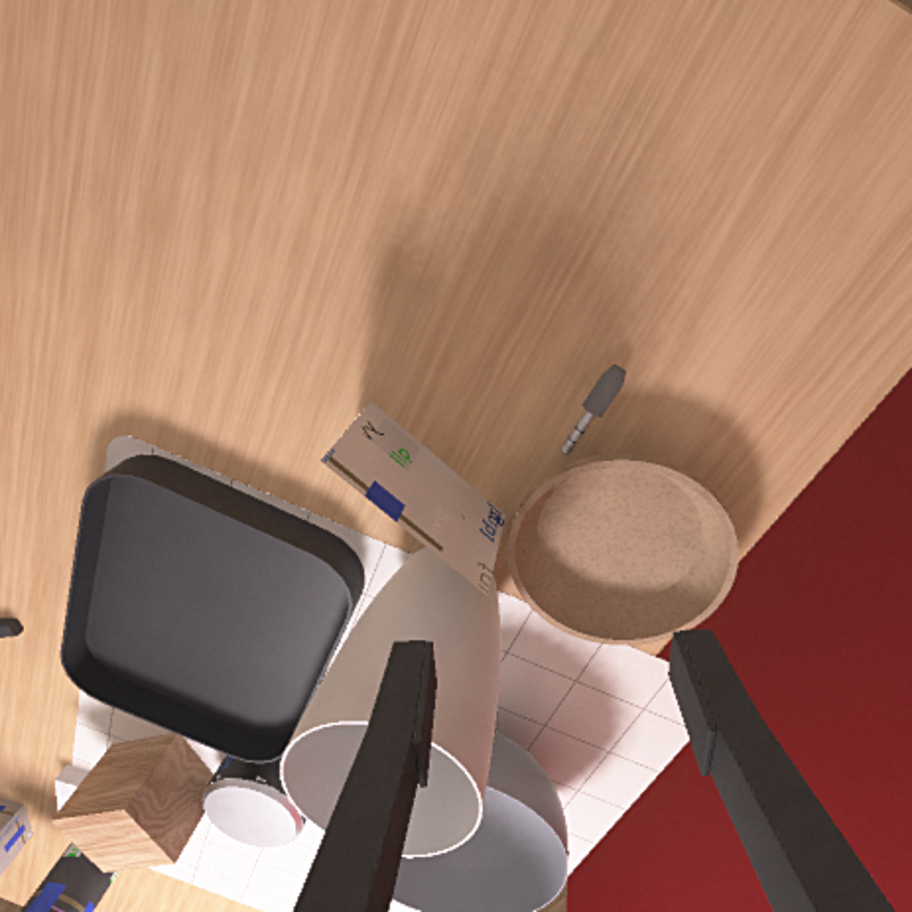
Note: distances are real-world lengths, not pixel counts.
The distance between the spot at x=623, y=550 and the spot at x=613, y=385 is 11.2cm.
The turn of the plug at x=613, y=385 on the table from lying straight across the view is 64°.
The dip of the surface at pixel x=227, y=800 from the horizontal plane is 0°.
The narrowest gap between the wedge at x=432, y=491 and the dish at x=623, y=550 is 0.5cm.
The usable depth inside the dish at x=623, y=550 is 2.3cm.
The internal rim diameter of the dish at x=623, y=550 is 12.0cm.
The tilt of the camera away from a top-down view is 30°.
